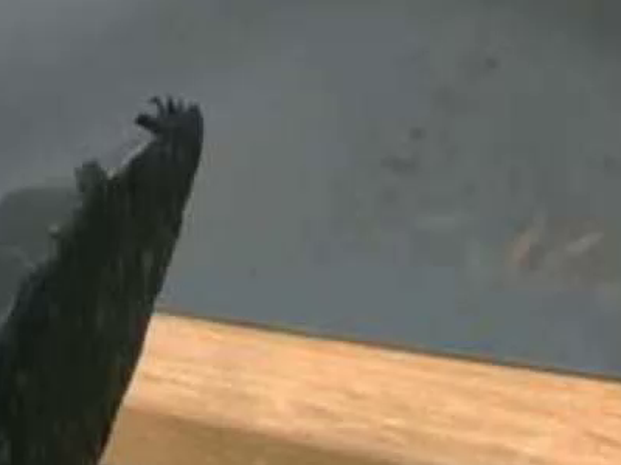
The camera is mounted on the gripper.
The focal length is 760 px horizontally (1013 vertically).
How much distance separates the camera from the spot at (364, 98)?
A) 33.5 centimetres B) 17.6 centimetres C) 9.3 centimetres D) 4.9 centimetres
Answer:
A) 33.5 centimetres
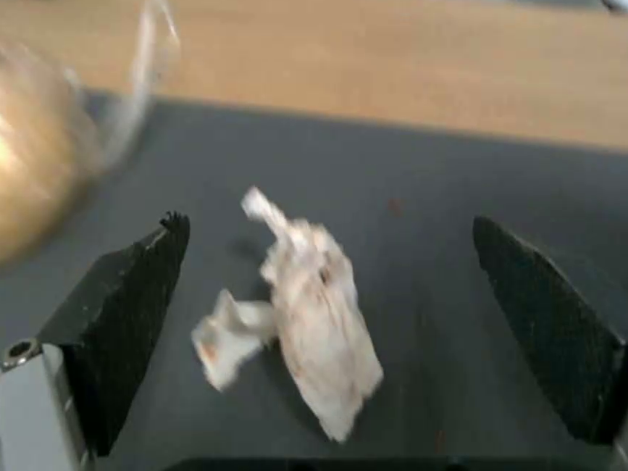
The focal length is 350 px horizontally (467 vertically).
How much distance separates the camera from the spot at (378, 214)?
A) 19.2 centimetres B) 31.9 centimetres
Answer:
A) 19.2 centimetres
